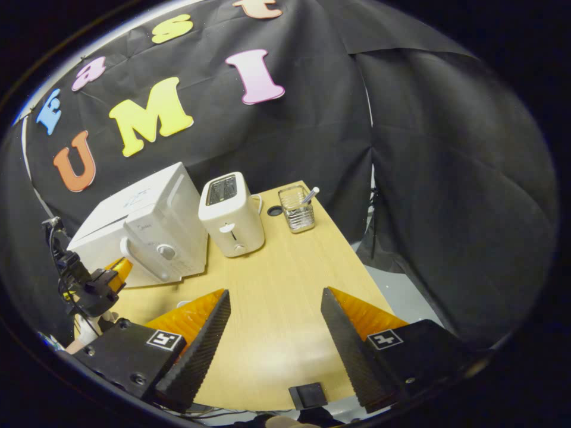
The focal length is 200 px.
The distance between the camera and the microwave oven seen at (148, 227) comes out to 32.8 centimetres.
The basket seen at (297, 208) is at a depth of 52.4 centimetres.
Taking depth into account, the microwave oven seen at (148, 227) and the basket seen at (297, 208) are 37.9 centimetres apart.
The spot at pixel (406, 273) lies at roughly 99.4 centimetres from the camera.
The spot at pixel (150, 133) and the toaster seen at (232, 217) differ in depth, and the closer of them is the toaster seen at (232, 217).
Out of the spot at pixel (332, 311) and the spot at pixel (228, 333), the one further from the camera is the spot at pixel (228, 333).
